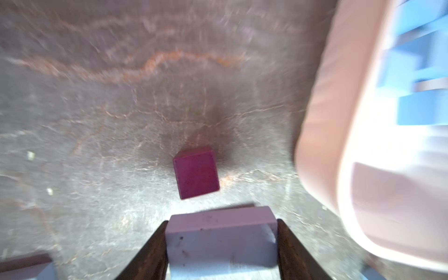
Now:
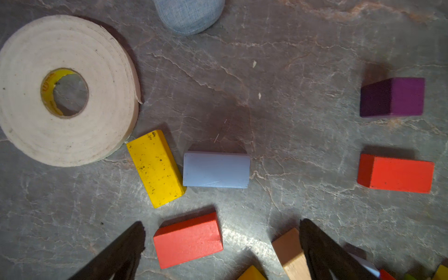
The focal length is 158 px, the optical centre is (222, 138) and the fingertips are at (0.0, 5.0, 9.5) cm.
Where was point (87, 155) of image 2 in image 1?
out of view
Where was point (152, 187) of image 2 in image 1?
out of view
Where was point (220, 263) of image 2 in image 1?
out of view
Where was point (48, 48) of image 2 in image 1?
out of view
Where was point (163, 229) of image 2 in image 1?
out of view
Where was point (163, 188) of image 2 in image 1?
out of view
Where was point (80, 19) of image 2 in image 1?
out of view
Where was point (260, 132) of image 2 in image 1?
[63, 232]
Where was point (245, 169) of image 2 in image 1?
out of view
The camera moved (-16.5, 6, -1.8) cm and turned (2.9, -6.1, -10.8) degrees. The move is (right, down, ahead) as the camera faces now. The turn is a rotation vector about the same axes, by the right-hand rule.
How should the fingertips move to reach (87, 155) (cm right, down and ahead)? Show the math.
Same point in image 1: out of view, so can't triangulate
Estimated depth ≈ 14.2 cm
Right of the camera = (x − centre x) × depth ÷ focal length = (87 − 222) × 14.2 ÷ 158 = -12.1 cm
Down from the camera = (y − centre y) × depth ÷ focal length = (155 − 138) × 14.2 ÷ 158 = 1.5 cm
Offset = (right, down, depth) − fingertips = (-12.1, 1.5, 14.2) − (0.0, 5.0, 9.5) = (-12.1, -3.5, 4.7) cm
Would the fingertips close on that exact spot? no
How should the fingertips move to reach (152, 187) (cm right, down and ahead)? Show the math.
Same point in image 1: out of view, so can't triangulate
Estimated depth ≈ 14.0 cm
Right of the camera ≈ -6.2 cm
Down from the camera ≈ 4.1 cm
Offset = (right, down, depth) − fingertips = (-6.2, 4.1, 14.0) − (0.0, 5.0, 9.5) = (-6.2, -0.9, 4.5) cm
Would the fingertips close on that exact spot? no
